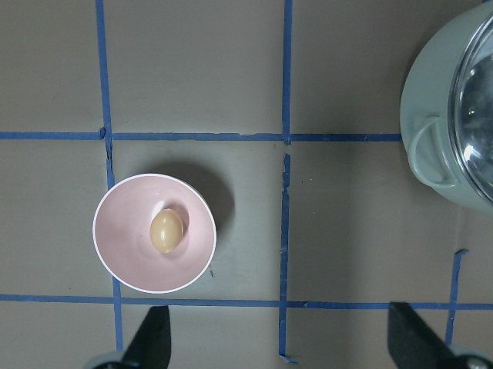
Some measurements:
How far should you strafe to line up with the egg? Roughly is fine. 0.12 meters left.
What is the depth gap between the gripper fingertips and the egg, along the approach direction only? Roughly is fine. ~0.30 meters.
